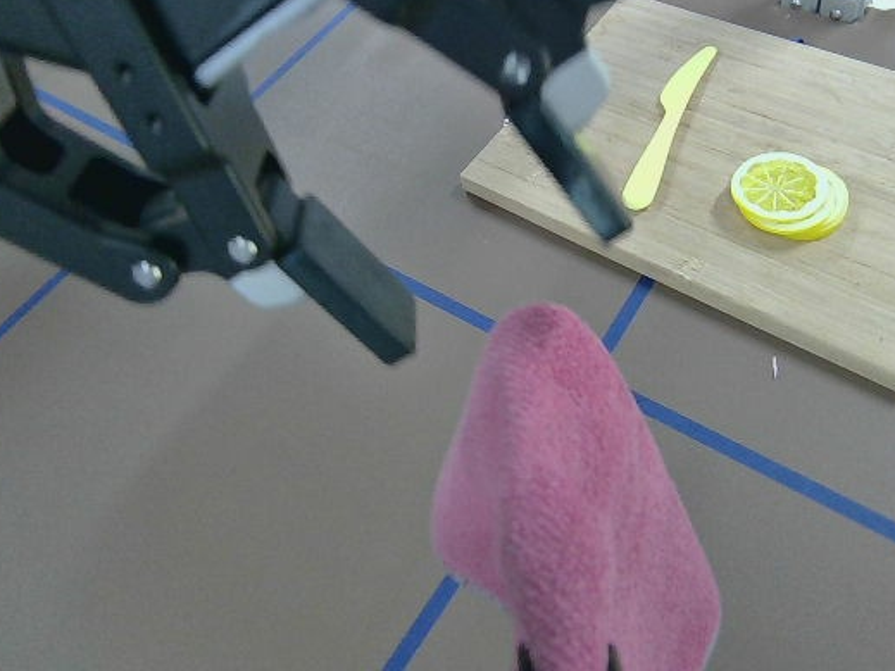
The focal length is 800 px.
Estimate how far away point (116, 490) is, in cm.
49.3
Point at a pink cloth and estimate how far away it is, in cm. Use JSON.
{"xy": [561, 516], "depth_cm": 15.7}
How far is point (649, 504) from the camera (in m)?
0.186
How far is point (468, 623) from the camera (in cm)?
40.4
